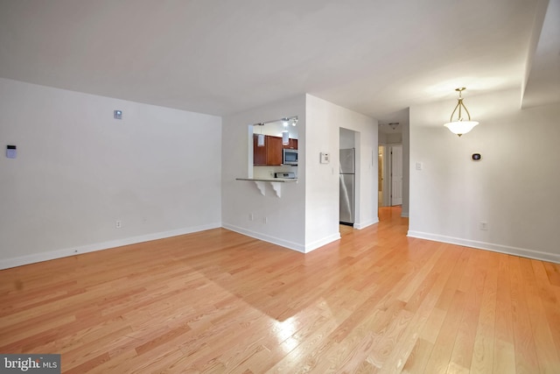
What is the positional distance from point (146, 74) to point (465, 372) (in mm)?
4063

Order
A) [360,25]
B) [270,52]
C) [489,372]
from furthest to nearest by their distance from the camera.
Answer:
[270,52]
[360,25]
[489,372]

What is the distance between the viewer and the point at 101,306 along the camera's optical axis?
2268 mm

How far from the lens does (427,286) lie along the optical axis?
258 cm

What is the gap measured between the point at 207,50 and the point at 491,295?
372 cm

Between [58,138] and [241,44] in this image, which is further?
[58,138]

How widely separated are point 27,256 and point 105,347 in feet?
8.94

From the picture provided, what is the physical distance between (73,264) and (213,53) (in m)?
3.34

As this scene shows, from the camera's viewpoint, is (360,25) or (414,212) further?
(414,212)

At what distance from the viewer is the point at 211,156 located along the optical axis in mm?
5246

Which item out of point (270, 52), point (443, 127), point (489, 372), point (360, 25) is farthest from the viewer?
point (443, 127)

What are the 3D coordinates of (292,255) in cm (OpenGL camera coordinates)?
(19, -103, -361)

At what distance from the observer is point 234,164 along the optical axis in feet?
16.6

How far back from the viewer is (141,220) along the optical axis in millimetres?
4332

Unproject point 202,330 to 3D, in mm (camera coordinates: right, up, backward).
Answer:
(-616, -1142, -1906)

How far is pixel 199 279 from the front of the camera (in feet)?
9.24

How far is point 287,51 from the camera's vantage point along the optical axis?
7.72 feet

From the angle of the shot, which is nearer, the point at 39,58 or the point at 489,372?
the point at 489,372

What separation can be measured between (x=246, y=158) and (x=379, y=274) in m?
3.11

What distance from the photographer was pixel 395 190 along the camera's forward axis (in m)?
8.40

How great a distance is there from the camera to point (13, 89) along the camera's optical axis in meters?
3.19

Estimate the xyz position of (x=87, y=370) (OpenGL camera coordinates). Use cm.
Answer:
(-122, -116, -152)

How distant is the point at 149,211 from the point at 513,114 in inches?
240
